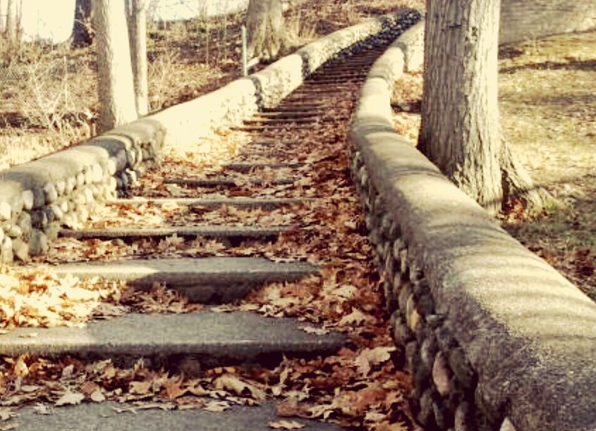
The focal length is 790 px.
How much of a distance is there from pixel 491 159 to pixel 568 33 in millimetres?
12781

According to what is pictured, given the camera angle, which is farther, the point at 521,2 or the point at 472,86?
the point at 521,2

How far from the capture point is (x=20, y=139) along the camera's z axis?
1227 cm

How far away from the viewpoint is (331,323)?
450 centimetres

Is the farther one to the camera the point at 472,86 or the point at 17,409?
the point at 472,86

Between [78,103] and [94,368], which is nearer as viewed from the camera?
[94,368]

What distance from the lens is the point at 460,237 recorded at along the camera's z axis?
11.7 feet

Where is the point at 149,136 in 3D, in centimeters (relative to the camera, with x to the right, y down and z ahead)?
(-161, -85, 856)

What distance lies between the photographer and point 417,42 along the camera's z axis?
18.9m

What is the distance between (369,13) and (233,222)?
2024 cm

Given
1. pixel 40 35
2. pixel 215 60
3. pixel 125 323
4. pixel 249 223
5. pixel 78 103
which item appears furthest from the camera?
pixel 40 35

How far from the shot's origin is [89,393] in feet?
12.3

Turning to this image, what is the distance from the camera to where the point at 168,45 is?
22.3 meters

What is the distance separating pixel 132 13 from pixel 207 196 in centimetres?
788

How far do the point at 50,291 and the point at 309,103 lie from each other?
9.80 m

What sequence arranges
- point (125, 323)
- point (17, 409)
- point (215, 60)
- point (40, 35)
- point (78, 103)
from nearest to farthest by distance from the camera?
point (17, 409), point (125, 323), point (78, 103), point (215, 60), point (40, 35)

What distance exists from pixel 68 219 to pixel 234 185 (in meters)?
2.19

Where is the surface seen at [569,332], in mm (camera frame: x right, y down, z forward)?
(801, 347, 2365)

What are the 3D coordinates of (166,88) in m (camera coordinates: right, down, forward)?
(-2.92, -2.81, 17.48)

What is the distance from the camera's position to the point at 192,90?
16922 millimetres

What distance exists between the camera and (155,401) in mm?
3720

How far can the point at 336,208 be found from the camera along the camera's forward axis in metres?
6.67

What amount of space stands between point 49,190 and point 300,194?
2.53 metres
